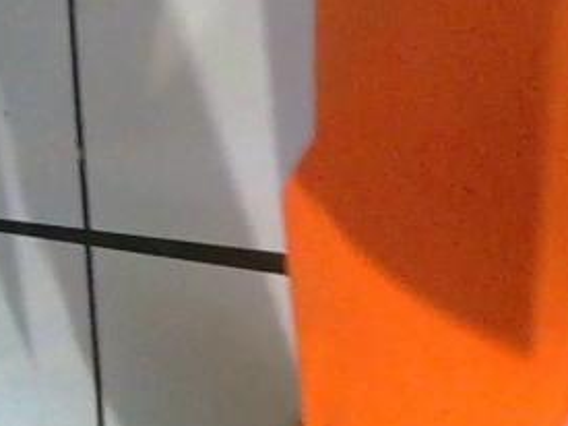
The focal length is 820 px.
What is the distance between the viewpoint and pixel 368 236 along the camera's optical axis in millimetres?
125

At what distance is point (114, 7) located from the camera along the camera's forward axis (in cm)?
18.0

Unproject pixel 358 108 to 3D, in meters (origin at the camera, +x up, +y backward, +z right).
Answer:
(0.016, -0.124, 0.011)

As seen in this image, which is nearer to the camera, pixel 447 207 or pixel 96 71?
pixel 447 207

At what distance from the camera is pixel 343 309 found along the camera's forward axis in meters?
0.13

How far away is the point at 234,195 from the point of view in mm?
154

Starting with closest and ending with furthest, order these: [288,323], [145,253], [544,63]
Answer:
[544,63]
[288,323]
[145,253]

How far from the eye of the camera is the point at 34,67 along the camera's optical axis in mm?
213

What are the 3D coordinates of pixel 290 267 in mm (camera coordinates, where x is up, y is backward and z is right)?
(-9, -143, 1)

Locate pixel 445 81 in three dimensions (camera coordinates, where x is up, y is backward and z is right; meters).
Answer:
(0.018, -0.109, 0.022)

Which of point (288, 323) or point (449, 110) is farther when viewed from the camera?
point (288, 323)

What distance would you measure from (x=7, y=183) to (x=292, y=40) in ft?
0.41

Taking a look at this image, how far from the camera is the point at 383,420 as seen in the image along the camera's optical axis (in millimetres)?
127

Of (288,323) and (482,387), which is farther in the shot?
(288,323)

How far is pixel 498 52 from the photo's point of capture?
10.1cm

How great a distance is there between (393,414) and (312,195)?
0.04 metres

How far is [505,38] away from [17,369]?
0.19m

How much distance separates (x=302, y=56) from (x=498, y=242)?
0.05m

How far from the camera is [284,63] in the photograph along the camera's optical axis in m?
0.14

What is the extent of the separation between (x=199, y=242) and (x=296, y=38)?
1.93 inches

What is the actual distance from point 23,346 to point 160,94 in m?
0.10

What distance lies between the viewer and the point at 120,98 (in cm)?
18.2

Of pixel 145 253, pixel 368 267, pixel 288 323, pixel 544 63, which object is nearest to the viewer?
pixel 544 63
